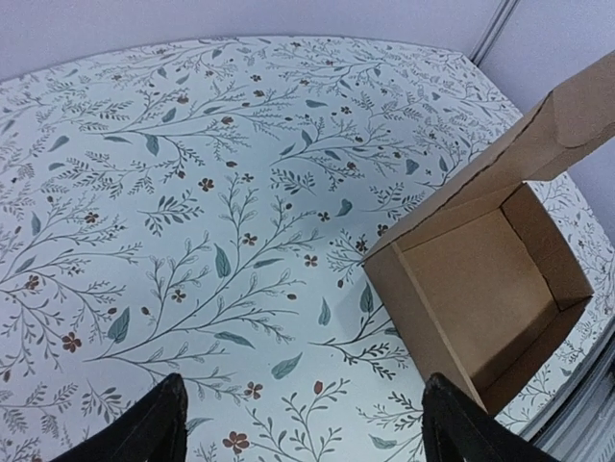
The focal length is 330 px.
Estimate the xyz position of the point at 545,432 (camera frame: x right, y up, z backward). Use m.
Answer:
(0.286, -0.244, -0.261)

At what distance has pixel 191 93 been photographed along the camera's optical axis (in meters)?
0.41

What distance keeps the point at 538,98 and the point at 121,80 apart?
0.88 meters

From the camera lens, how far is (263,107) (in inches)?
16.47

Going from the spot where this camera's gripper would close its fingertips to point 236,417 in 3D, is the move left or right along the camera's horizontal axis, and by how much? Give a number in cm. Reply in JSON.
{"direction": "left", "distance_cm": 5.4}

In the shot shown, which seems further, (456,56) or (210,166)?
(456,56)

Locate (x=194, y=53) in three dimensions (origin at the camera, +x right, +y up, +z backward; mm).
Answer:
(-178, 279, -461)

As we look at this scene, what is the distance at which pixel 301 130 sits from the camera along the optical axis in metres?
0.41

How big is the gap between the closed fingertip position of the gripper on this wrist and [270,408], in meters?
0.17

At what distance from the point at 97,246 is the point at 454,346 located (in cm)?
36.8

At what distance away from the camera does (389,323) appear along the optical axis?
0.30 metres

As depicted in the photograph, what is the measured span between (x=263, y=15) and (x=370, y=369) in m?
0.56

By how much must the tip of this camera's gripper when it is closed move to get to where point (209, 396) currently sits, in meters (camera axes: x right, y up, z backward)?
(-0.077, -0.083, -0.139)

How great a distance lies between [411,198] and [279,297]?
208 millimetres

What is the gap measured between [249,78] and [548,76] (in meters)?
0.69

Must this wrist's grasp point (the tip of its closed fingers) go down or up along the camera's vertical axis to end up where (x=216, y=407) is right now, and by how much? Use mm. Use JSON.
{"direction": "down", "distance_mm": 92}

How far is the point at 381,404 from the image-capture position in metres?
0.26

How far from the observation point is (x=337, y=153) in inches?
15.78

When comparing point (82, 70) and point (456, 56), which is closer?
point (82, 70)

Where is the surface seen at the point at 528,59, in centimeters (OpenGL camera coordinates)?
(55.9, 41.7, -61.5)

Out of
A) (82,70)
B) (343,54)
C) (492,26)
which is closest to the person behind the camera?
(82,70)

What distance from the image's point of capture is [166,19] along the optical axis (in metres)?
0.43

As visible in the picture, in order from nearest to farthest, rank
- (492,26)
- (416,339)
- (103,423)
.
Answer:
(103,423) < (416,339) < (492,26)

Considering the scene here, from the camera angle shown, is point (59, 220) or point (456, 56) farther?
point (456, 56)

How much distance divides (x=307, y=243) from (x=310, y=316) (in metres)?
0.07

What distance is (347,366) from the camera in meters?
0.27

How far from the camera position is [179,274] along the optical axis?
27.9cm
